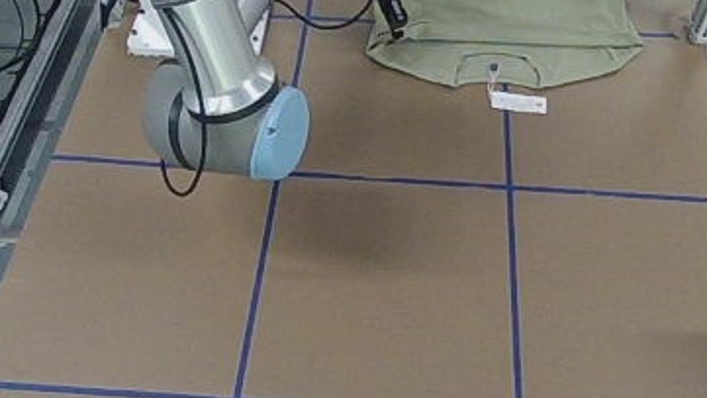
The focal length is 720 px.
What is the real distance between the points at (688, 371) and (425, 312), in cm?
38.8
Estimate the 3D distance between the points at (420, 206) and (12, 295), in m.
0.66
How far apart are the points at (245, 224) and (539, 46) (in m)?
0.68
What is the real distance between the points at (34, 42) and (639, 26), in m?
1.95
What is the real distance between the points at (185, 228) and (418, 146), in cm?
42.7
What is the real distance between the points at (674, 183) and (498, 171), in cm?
30.1
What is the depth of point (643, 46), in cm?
143.4
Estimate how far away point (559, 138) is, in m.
1.30
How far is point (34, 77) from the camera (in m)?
2.37
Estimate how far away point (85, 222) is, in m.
1.19
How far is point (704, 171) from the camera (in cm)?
125.7
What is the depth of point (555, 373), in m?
1.05
